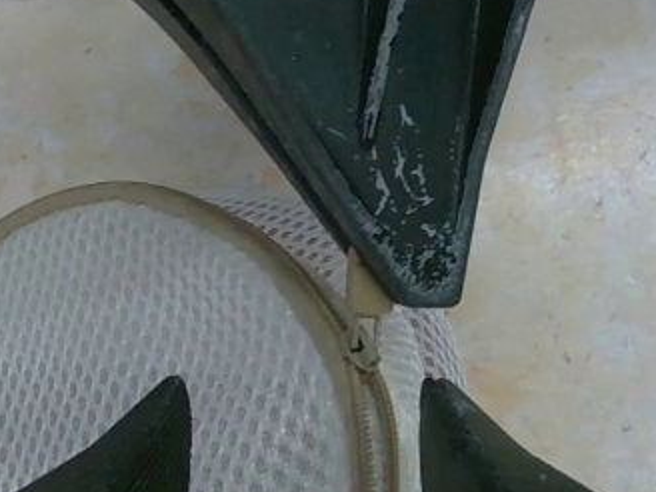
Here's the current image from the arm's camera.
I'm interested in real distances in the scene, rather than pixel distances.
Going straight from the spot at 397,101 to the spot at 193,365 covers 2.9 inches.
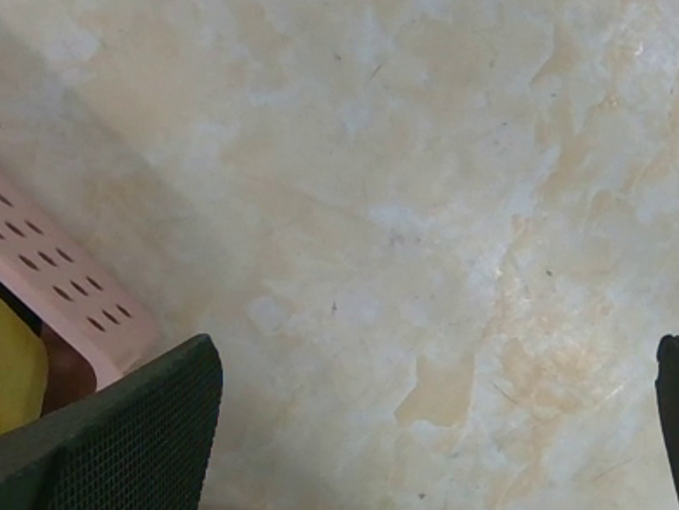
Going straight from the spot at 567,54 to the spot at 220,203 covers 6.1 inches.
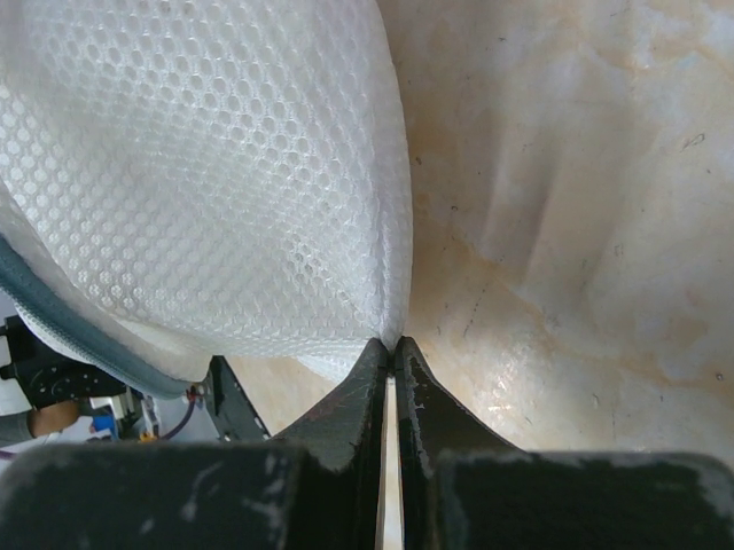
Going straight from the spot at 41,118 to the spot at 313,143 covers 3.4 inches.
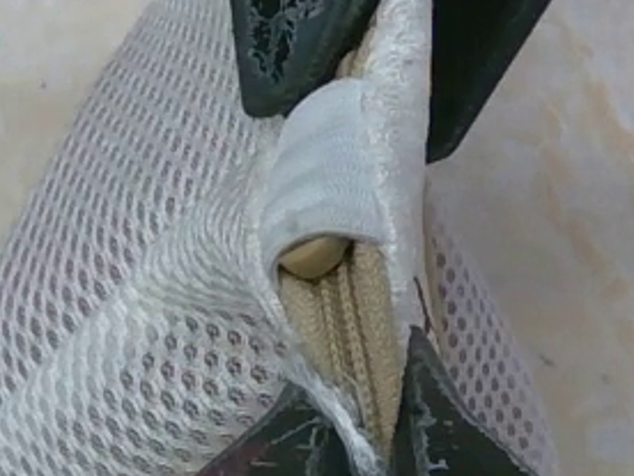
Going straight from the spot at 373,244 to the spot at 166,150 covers 2.2 inches.
